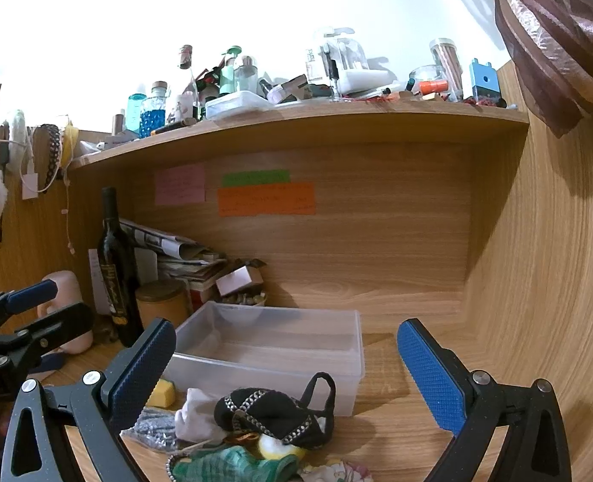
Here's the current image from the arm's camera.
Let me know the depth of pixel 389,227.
About 48.0 cm.
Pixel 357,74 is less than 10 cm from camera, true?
No.
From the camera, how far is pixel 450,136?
About 34.6 cm.
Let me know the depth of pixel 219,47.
About 47.4 cm.
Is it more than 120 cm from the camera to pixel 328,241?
No.
